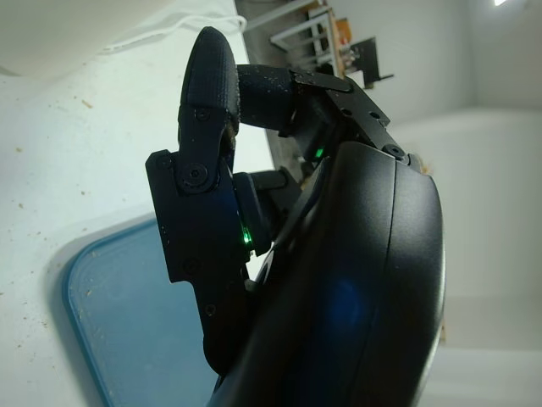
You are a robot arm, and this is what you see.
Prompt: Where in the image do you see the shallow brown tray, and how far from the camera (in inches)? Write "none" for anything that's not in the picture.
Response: none

